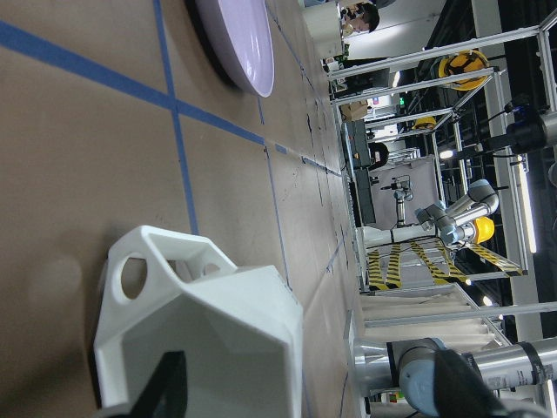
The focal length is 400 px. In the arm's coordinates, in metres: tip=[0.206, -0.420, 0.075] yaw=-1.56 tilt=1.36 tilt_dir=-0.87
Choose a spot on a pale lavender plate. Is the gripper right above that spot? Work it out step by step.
Pale lavender plate: pixel (235, 23)
Going straight down, the gripper lands at: (298, 356)
Offset right in the picture: about 0.066 m, ignoring height (the point only appears left of the landing spot because of the viewpoint)
Offset up in the picture: about 0.355 m
Picture right, in the arm's axes = (cos(yaw), sin(yaw)) = (cos(-1.56), sin(-1.56)) = (0.011, -1.000)
Picture up, in the arm's axes = (-sin(yaw), cos(yaw)) = (1.000, 0.011)
Move = offset right * picture right + offset up * picture up = 0.066 * (0.011, -1.000) + 0.355 * (1.000, 0.011) = (0.356, -0.062) m
Target = tip + move = (0.206, -0.420) + (0.356, -0.062) = (0.562, -0.482) m
Distance to move = sqrt(0.356^2 + (-0.062)^2) = 0.361 m
Lined up (within 0.02 m)? 0.361 >= 0.02, so no
